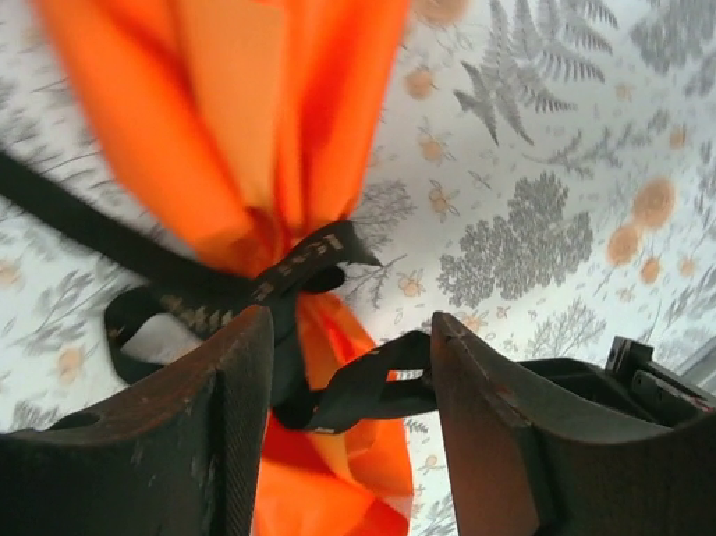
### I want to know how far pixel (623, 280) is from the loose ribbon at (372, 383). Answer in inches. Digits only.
10.9

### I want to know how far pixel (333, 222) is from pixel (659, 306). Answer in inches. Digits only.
12.6

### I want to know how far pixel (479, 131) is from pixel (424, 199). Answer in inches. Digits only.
2.4

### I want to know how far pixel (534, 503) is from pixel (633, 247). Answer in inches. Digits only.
16.7

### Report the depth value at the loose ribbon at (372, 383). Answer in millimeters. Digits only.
261

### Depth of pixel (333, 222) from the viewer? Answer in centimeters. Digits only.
28.8

